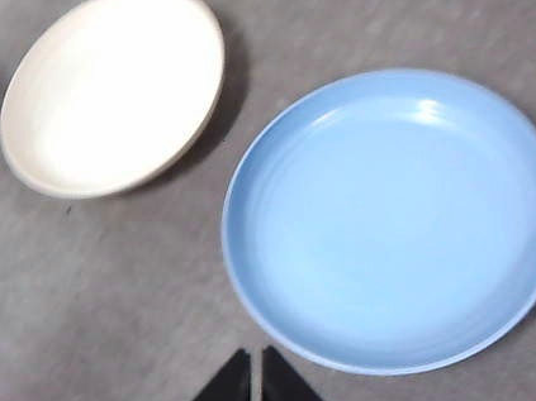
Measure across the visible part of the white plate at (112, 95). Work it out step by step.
True size ≈ 20.0 cm
Opposite edges: (24, 181), (203, 2)
Apparent size = √((203 - 24)² + (181 - 2)²) = 253 px
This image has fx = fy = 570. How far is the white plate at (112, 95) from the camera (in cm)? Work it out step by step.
Distance = focal length · true size / apparent size = 570 · 20.0 / 253 = 45.1 cm
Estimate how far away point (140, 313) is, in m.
0.398
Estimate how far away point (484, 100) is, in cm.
35.3
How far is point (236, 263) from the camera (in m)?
0.366
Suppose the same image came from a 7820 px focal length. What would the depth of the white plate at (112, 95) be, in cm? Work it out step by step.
Distance = focal length · true size / apparent size = 7820 · 20.0 / 253 = 618.2 cm
